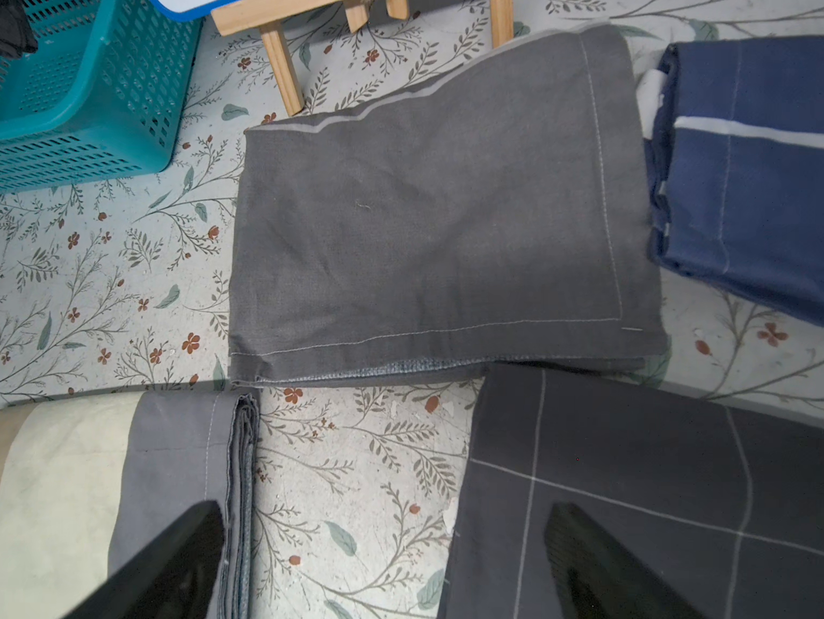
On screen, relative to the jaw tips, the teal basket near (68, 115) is higher.
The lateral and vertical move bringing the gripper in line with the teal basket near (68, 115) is 23.3 centimeters to the left and 9.3 centimeters up.
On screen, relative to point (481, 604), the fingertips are higher.
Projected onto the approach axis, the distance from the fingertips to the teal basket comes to 22.7 centimeters.
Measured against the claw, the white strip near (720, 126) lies right.
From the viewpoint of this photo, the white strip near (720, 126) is 21.0 centimeters away.
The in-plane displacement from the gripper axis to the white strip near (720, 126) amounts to 19.1 centimeters to the right and 8.7 centimeters up.
